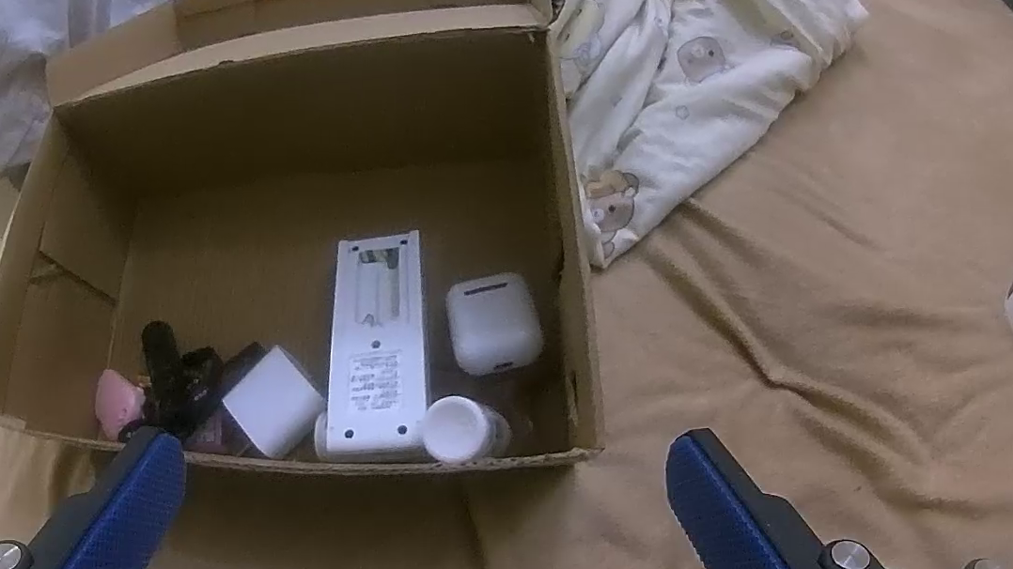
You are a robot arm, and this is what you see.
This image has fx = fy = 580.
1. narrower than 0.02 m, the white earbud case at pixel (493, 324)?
no
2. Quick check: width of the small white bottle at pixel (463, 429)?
approx. 3.3 cm
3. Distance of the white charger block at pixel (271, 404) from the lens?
approx. 26.8 cm
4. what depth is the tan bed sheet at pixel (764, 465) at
approx. 22.7 cm
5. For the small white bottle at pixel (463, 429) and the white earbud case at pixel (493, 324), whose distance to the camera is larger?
the white earbud case
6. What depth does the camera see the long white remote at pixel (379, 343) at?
approx. 26.1 cm
